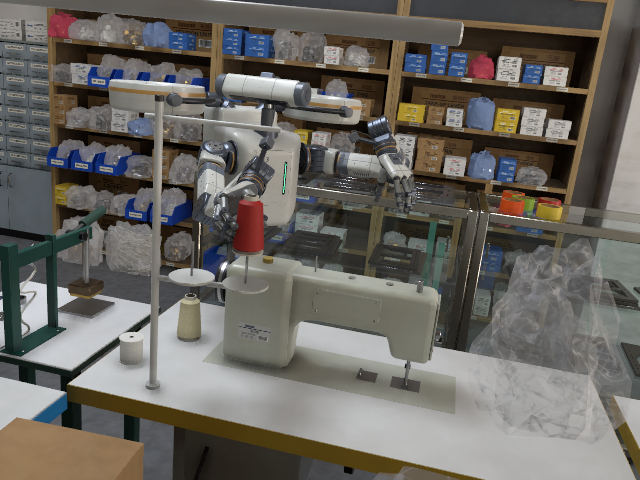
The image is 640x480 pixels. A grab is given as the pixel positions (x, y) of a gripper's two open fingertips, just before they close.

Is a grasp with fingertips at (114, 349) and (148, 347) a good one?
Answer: Yes

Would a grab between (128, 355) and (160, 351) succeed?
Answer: No

